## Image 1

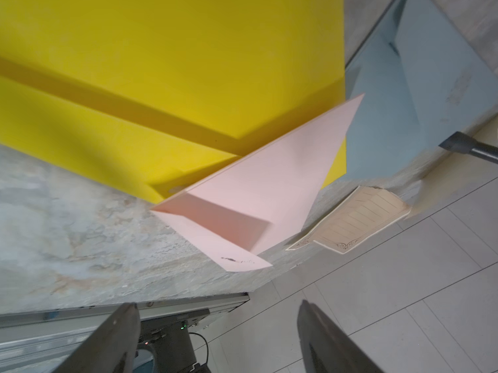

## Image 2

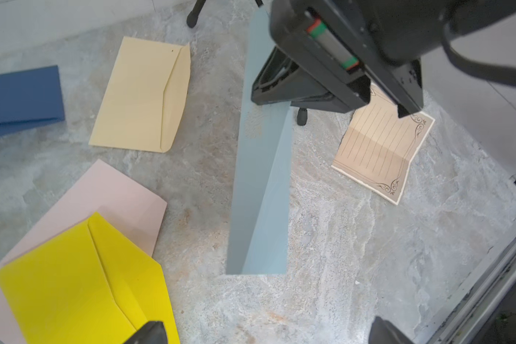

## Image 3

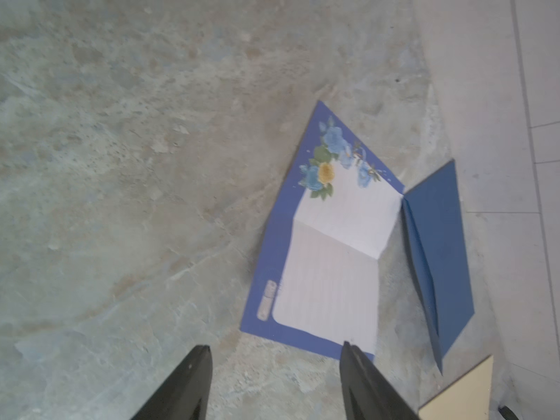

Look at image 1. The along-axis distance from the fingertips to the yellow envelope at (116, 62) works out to 7 mm.
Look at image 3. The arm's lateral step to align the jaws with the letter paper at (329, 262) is 43 mm to the right.
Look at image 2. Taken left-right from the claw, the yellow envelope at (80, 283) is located 232 mm to the left.
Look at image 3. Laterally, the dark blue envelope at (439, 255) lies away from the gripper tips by 190 mm to the right.
